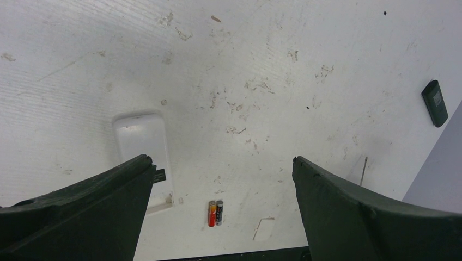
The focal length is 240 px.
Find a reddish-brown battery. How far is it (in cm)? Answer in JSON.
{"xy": [212, 204], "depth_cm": 35.8}
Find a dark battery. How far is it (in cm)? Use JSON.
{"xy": [218, 219], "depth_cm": 36.7}
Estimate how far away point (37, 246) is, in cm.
6.2
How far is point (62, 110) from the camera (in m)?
0.229
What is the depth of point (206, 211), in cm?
36.1
